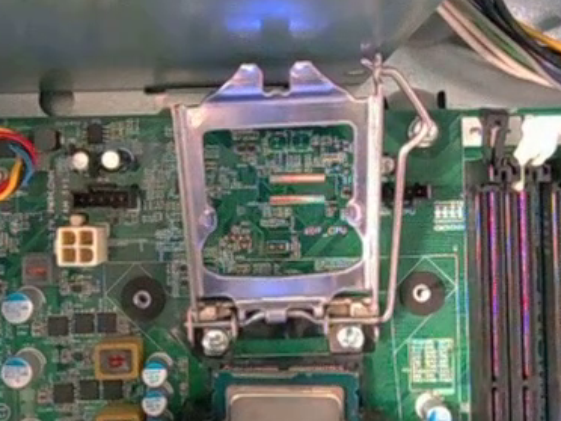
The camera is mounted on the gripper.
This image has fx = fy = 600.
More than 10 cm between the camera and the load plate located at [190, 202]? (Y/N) Y
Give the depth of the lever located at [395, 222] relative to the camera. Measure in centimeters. Somewhere near 15 cm.
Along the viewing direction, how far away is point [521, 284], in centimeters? Somewhere near 16 cm.
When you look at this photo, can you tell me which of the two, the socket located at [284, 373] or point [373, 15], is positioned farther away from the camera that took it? I'd go with the socket located at [284, 373].
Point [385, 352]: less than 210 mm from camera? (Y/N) Y
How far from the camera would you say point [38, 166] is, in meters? Somewhere near 0.16 m.
